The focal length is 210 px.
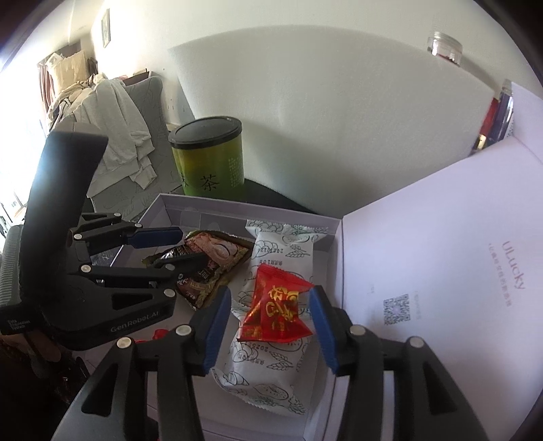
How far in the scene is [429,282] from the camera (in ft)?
0.339

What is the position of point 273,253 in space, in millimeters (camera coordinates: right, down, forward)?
(3, 17, 192)

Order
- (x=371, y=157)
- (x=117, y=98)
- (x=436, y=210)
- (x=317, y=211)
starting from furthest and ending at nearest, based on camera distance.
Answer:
(x=117, y=98), (x=317, y=211), (x=371, y=157), (x=436, y=210)

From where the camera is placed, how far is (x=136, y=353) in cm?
6.2

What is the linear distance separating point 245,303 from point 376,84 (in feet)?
0.729

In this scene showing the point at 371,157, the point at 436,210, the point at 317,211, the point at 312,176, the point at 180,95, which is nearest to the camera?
the point at 436,210

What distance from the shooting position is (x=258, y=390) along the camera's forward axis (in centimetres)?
12.5

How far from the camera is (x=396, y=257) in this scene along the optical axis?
0.444ft

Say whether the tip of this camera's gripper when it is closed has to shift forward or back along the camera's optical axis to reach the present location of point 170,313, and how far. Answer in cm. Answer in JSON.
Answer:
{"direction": "back", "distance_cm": 1.8}

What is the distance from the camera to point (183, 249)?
18.7 centimetres

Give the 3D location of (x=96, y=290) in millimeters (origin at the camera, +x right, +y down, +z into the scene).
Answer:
(-94, 30, 81)

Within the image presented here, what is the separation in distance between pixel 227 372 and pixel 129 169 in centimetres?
80.0

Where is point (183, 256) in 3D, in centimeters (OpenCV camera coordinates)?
(-6.8, 1.7, 15.5)

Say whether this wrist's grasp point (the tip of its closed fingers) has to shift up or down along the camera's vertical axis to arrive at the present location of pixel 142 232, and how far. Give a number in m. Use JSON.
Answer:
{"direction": "up", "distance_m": 0.038}

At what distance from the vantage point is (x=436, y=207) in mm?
125

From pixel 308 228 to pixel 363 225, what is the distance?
0.202 feet

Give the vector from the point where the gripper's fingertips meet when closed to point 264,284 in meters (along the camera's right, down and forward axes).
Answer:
(-0.005, 0.002, 0.031)

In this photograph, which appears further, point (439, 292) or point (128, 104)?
point (128, 104)

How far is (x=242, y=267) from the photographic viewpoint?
0.758ft

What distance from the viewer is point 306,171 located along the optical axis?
24.1 cm

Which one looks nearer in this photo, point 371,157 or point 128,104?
point 371,157

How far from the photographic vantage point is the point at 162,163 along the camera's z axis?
725mm

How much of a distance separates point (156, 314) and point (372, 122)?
21.9 cm

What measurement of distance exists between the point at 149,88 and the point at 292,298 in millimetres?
892

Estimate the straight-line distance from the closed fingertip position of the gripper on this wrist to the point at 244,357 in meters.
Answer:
0.057

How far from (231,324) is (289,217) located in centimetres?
12.7

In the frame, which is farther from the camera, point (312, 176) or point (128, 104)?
point (128, 104)
